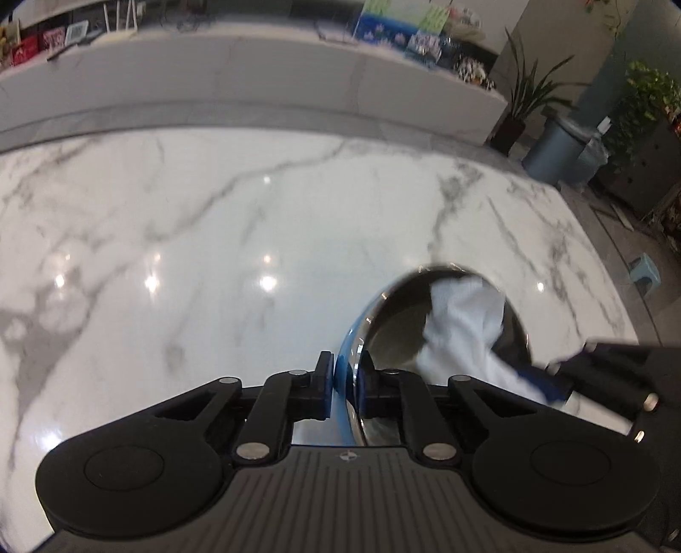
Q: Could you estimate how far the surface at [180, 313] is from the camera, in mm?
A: About 203 mm.
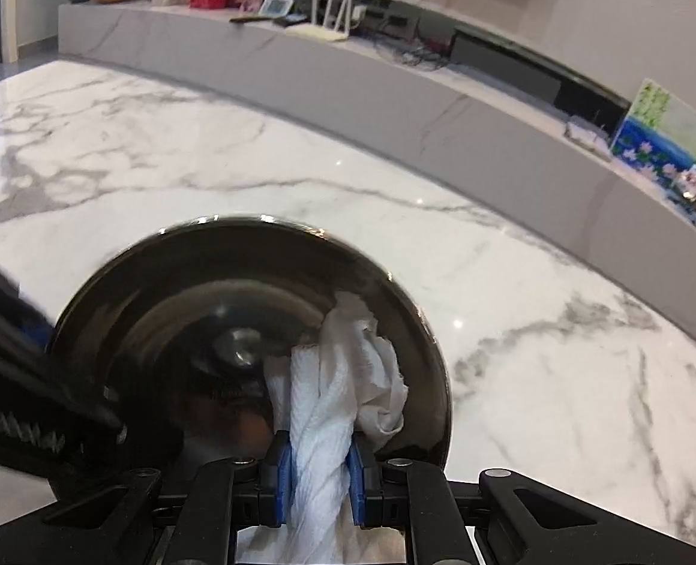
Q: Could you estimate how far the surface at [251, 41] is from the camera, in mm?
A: About 1399 mm.
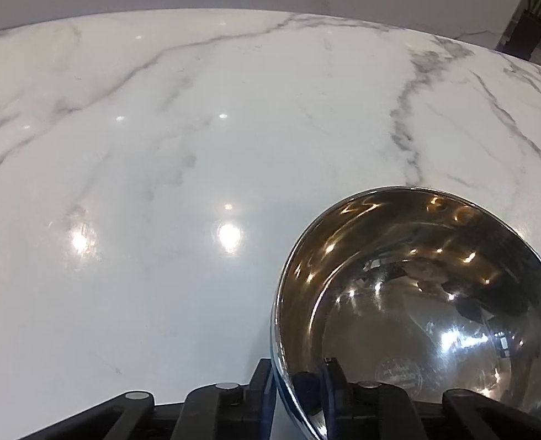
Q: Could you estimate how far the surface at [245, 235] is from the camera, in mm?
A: About 228 mm.
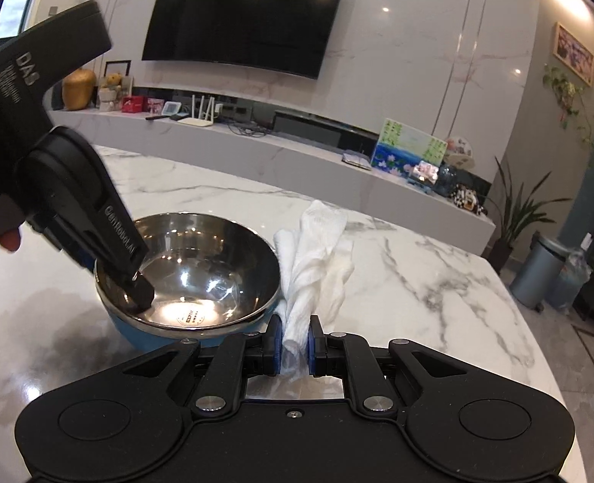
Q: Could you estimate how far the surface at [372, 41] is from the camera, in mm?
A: About 1250 mm.
